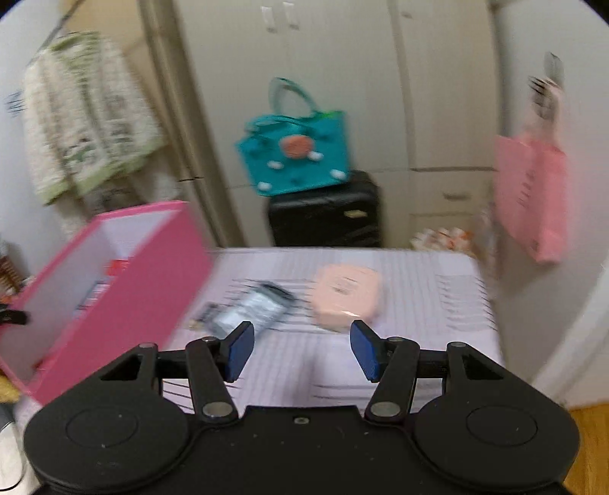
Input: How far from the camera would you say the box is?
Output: I'd say 22.8 cm.
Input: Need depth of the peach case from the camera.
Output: I'd estimate 28.2 cm.
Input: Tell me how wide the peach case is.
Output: 7.5 cm, roughly.
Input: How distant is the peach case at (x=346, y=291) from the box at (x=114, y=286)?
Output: Best guess: 22.9 cm.
